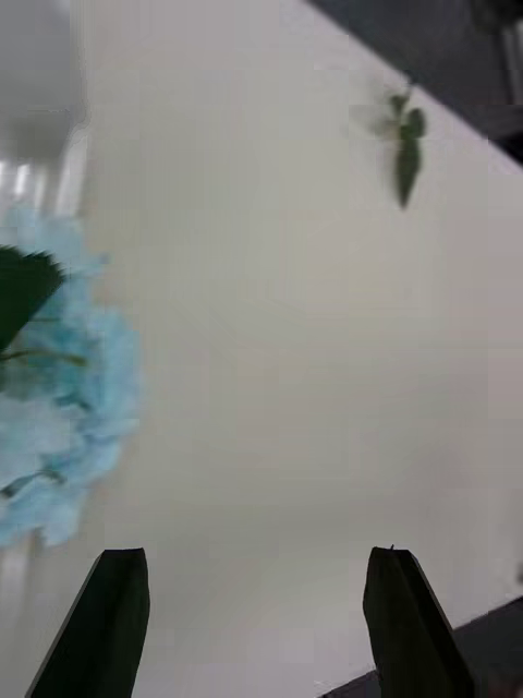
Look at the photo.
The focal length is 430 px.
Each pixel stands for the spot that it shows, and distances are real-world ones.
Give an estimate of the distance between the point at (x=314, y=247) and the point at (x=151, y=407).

23.7 cm.

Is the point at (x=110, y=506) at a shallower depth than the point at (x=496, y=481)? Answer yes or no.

Yes.

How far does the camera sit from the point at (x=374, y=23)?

166.8 cm.

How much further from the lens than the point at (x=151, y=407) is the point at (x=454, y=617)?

27.1 cm.

